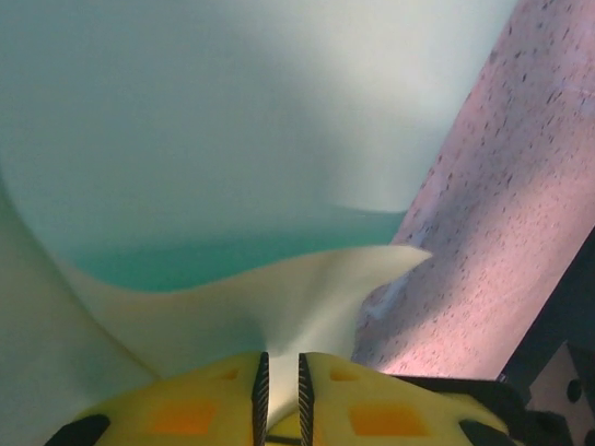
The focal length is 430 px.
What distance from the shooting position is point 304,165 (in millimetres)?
74

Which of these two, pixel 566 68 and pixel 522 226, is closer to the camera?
pixel 566 68

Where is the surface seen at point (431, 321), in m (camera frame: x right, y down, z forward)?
(0.058, 0.043, 0.188)

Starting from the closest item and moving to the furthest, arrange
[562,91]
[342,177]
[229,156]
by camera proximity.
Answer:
[229,156] → [342,177] → [562,91]

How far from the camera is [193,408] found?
0.068m

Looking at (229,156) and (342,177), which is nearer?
(229,156)

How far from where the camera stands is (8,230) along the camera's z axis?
0.044 meters

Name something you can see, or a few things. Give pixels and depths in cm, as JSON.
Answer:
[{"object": "paper", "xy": [256, 117], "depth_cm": 6.1}]

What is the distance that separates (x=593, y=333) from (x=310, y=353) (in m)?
0.560

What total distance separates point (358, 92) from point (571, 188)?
0.252m

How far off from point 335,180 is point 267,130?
2.3 cm

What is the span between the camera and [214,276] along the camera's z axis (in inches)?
2.82

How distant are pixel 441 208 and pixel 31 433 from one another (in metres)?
0.113

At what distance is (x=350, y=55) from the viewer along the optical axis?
69mm

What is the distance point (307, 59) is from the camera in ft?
0.207

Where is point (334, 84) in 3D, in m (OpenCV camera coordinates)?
(0.006, -0.023, 0.070)

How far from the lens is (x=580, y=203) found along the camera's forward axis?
326mm

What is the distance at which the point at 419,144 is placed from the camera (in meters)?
0.101
